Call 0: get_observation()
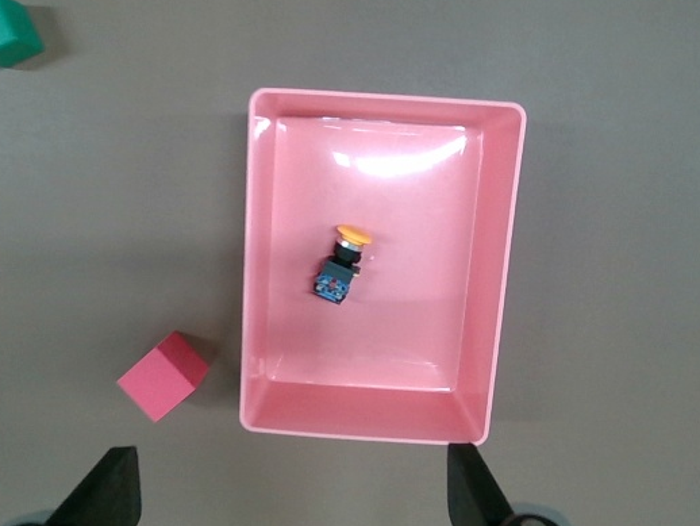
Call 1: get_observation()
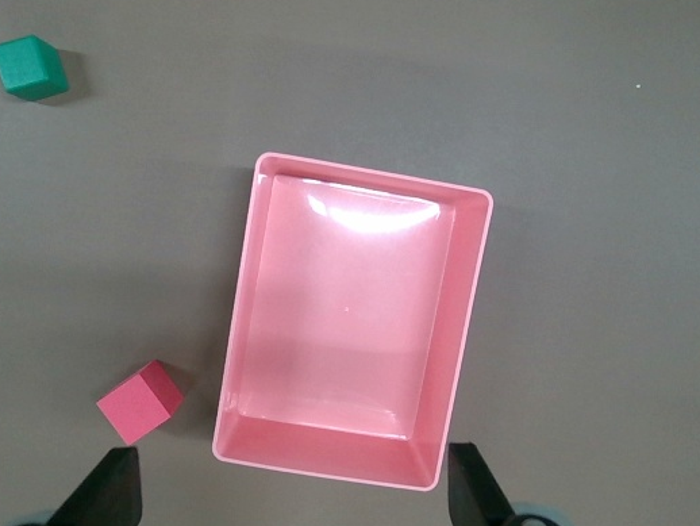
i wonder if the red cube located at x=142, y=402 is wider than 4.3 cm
yes
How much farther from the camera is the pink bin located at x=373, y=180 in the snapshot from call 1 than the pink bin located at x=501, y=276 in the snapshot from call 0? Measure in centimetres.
7.8 cm
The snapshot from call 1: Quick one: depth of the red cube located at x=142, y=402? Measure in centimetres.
57.2 cm
